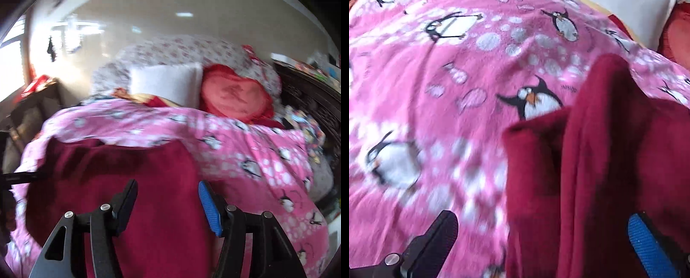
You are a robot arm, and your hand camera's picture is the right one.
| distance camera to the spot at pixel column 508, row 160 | 11.1 cm |
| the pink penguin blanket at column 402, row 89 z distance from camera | 14.1 cm |
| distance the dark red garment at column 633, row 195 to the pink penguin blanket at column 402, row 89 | 17.1 cm |
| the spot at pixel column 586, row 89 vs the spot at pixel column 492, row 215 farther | the spot at pixel column 492, row 215 |
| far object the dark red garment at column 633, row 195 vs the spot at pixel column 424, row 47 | the spot at pixel column 424, row 47 |
